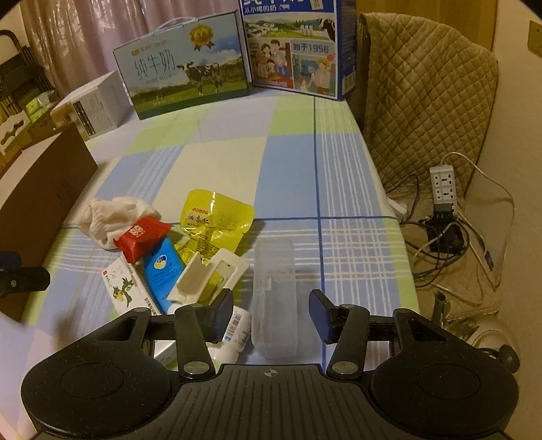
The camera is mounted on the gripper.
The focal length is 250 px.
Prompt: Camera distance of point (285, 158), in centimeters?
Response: Point (285, 158) appears at a camera distance of 34.8cm.

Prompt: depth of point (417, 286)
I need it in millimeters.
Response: The depth of point (417, 286) is 513mm.

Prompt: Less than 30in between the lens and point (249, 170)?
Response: Yes.

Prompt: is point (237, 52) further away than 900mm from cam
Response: No.

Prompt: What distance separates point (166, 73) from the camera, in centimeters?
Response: From the viewpoint of this photo, point (166, 73) is 43.0cm away.

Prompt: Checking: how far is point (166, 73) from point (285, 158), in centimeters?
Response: In the real scene, point (166, 73) and point (285, 158) are separated by 35.2cm, point to point.

